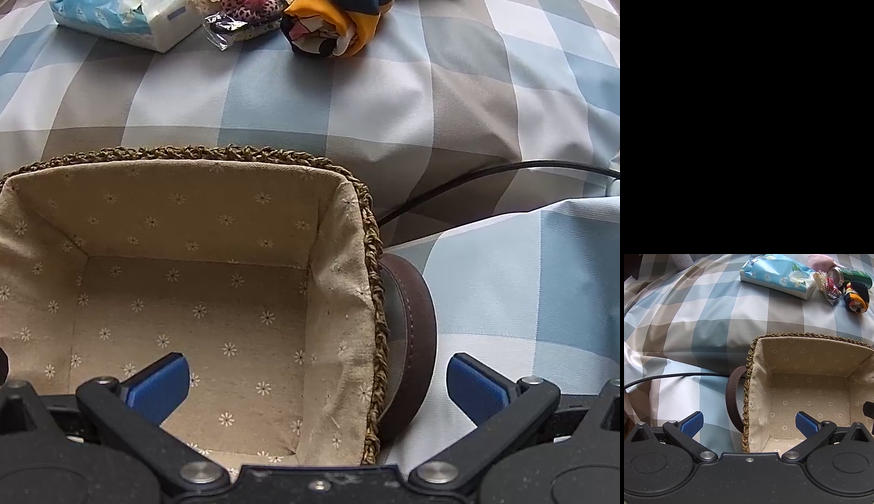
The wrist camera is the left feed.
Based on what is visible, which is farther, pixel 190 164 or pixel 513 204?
pixel 513 204

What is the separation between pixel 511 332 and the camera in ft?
0.496

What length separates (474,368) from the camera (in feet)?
0.378

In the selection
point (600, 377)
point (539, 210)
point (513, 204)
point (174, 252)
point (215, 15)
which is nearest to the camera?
point (600, 377)

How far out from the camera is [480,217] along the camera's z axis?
0.249 metres

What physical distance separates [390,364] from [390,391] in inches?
0.47

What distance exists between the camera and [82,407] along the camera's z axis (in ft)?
0.262

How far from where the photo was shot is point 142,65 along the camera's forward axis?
0.237m

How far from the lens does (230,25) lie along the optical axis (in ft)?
0.716

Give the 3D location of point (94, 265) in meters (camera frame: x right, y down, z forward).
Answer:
(-0.159, 0.010, 0.269)

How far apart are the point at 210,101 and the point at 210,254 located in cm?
9.8

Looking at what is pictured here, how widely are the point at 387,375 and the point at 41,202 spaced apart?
0.228m

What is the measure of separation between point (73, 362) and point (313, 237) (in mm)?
191

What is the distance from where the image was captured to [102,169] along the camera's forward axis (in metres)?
0.200

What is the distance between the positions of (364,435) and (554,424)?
93mm

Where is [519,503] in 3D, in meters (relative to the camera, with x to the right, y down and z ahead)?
(0.032, 0.039, 0.047)

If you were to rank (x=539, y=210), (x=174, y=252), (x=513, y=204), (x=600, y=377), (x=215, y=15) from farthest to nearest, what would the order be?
(x=174, y=252) > (x=513, y=204) > (x=215, y=15) > (x=539, y=210) > (x=600, y=377)

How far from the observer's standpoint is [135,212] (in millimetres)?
231

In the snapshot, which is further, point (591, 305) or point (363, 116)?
point (363, 116)

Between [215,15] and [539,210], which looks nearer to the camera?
[539,210]

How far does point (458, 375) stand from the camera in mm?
123

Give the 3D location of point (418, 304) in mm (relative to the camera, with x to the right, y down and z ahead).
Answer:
(42, 20, 152)

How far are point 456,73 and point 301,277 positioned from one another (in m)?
0.169
